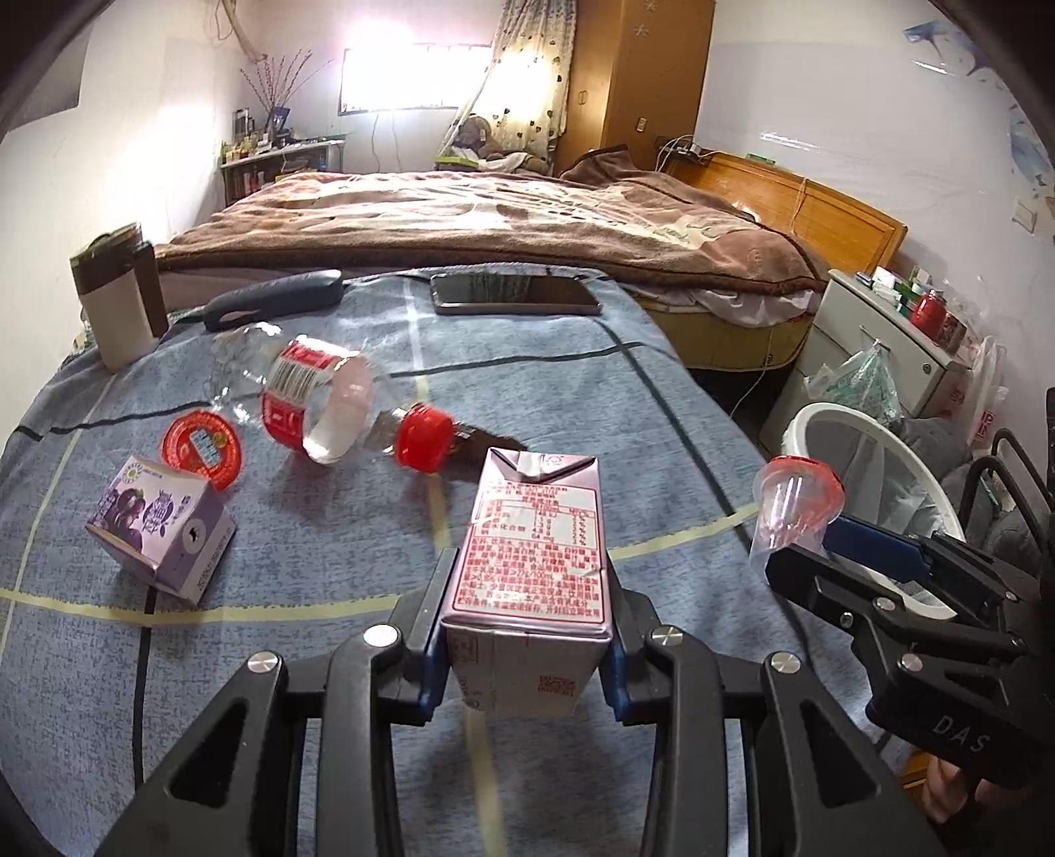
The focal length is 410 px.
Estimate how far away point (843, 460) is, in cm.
32.9
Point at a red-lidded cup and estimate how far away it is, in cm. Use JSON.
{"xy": [201, 445], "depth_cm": 16.3}
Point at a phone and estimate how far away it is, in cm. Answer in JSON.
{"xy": [513, 293], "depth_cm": 36.2}
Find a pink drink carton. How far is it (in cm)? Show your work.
Position in the image: (534, 546)
Opposite edges: (450, 582), (608, 582)
Span in pixels = 608 − 450 = 158 px
True span ≈ 3.6 cm
Distance from the camera = focal length × true span ÷ span in pixels = 410 × 3.6 ÷ 158 = 9.3 cm
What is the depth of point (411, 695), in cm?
6.5
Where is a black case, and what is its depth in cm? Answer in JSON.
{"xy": [270, 300], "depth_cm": 30.2}
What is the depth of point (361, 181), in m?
1.316
